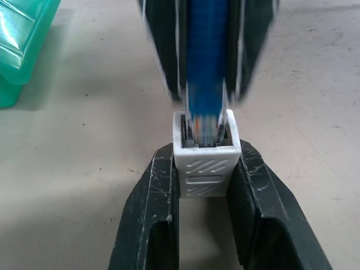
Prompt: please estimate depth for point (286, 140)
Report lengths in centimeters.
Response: roughly 10.1 cm

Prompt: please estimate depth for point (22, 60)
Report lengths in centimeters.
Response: roughly 10.7 cm

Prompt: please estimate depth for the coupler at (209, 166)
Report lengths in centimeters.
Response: roughly 7.3 cm

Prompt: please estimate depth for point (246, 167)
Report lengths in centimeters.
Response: roughly 7.1 cm

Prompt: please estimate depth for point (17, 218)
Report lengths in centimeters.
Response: roughly 8.7 cm

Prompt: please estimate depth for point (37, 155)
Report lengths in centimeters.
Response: roughly 10.4 cm

